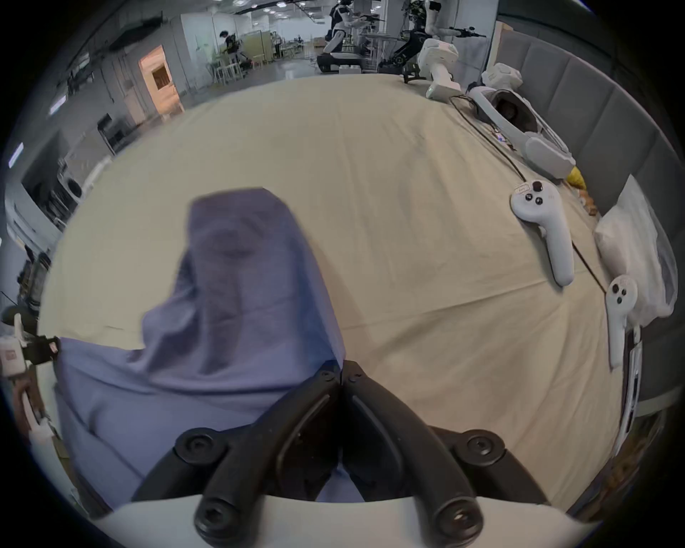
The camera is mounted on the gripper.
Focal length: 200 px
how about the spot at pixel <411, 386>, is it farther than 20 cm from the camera nope
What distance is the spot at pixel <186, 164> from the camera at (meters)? In camera coordinates, the spot at pixel <186, 164> has a depth of 0.224 m.
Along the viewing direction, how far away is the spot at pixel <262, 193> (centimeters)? From the viewpoint of this photo, the spot at pixel <262, 193> is 17.0 cm away.
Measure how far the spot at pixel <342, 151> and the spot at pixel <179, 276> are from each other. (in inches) The distance of the spot at pixel <342, 151> from the spot at pixel <179, 276> is about 8.3 in.
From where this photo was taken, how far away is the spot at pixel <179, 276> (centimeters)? From the viewpoint of this photo, the spot at pixel <179, 276> is 13.5 cm away.
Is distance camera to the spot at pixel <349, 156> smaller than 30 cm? yep
